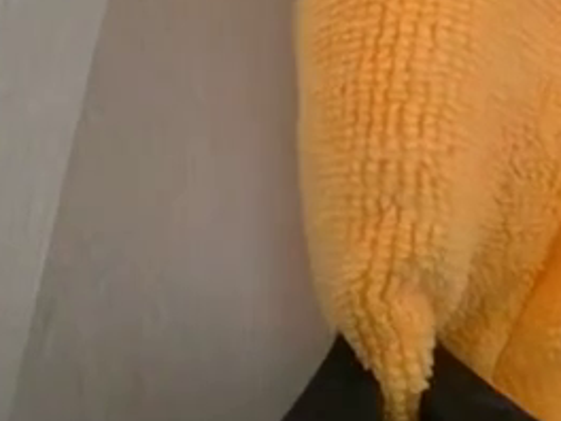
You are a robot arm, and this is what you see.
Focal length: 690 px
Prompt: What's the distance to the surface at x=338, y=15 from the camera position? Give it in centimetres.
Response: 10.6 cm or so.

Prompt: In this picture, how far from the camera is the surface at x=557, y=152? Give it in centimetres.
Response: Its depth is about 11.2 cm.

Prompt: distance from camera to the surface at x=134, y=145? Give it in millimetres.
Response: Close to 109 mm.

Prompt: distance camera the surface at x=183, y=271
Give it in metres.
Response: It's 0.106 m away.

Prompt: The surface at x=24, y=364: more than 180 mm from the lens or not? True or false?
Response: false

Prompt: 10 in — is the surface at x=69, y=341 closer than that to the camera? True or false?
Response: true

